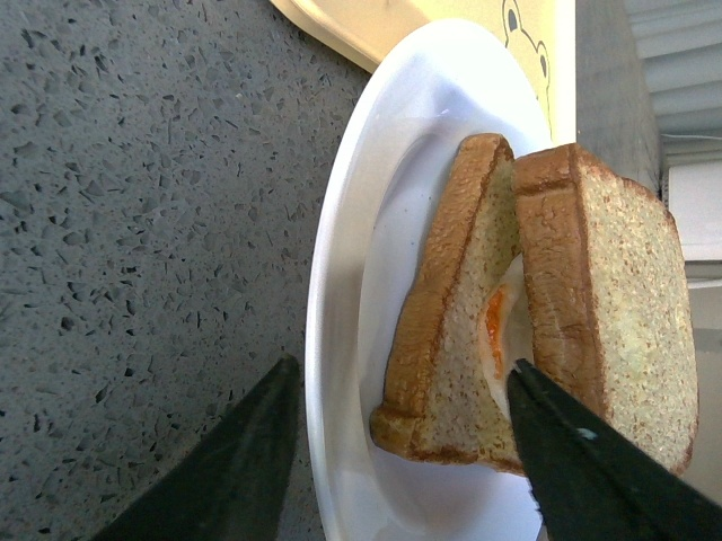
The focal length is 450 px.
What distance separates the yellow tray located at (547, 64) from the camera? about 307 millimeters
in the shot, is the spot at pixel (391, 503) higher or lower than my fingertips lower
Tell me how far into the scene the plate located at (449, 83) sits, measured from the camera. about 133 millimeters
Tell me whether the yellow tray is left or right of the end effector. right
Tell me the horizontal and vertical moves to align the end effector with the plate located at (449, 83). right 18 millimeters, then up 52 millimeters
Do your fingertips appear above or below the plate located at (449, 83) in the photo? below
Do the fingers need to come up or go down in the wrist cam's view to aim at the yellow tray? up
